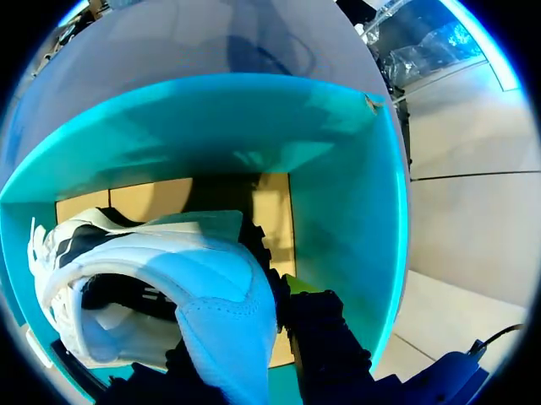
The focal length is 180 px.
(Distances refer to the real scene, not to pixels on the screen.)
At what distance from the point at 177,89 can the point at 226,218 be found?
9.3cm

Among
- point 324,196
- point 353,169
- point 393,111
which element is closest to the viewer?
point 353,169

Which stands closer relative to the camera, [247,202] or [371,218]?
[371,218]

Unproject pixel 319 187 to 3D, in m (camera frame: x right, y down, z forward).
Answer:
(0.038, -0.014, 0.129)

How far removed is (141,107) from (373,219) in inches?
4.27

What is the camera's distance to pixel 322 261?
0.436 ft

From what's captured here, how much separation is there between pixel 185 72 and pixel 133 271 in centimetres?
23.9

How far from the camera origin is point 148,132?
62mm

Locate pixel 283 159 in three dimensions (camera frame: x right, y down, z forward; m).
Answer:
(0.011, -0.037, 0.137)

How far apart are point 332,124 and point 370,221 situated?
5.1 cm

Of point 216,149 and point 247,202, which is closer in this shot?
point 216,149

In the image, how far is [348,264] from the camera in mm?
98

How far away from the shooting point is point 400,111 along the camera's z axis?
116.2 centimetres

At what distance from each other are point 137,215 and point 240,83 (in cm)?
17.9

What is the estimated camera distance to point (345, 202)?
0.323 ft

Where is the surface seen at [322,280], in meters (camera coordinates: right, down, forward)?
(0.044, 0.060, 0.133)

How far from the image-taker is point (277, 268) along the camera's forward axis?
0.191 metres

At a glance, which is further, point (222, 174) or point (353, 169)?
point (222, 174)

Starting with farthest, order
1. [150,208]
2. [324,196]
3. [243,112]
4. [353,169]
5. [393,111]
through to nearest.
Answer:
[393,111]
[150,208]
[324,196]
[353,169]
[243,112]

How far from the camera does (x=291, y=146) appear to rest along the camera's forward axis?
0.107 m

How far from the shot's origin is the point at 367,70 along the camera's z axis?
22.7cm

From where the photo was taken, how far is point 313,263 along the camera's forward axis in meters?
0.150

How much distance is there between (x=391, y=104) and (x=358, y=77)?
85mm
